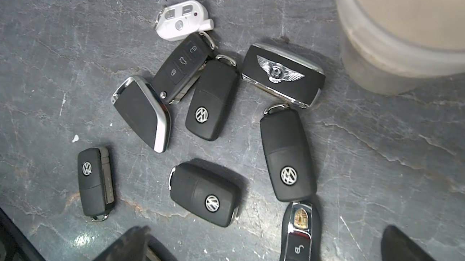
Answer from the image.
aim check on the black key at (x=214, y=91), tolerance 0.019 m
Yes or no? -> no
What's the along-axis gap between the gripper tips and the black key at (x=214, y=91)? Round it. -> 5 in along the approach axis.
